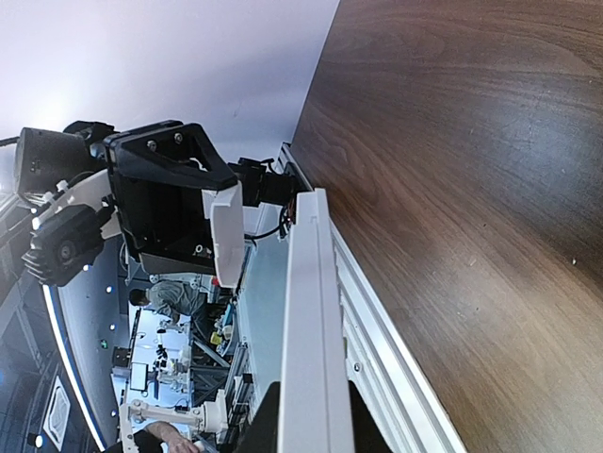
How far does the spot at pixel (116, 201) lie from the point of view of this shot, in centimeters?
20.1
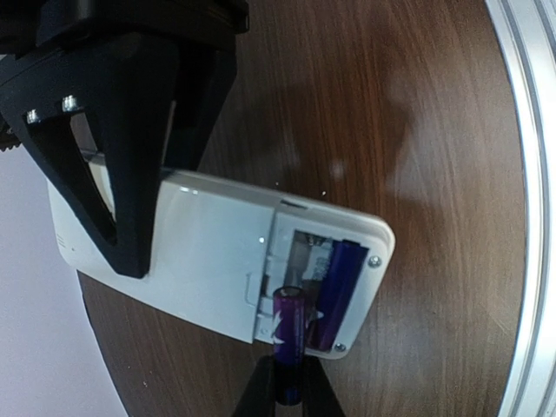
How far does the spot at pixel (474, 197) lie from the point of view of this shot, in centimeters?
17.6
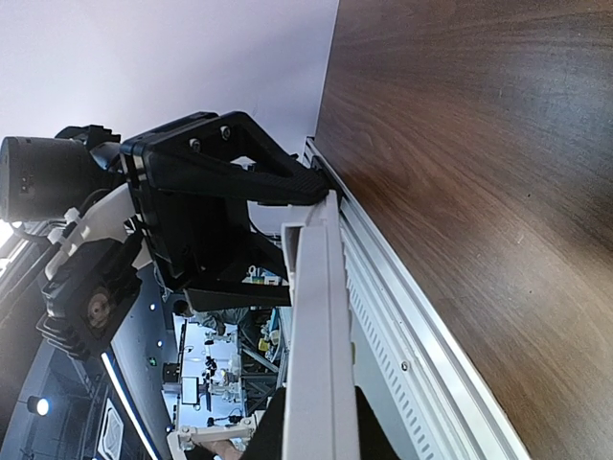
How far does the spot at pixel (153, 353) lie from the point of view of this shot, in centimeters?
517.0
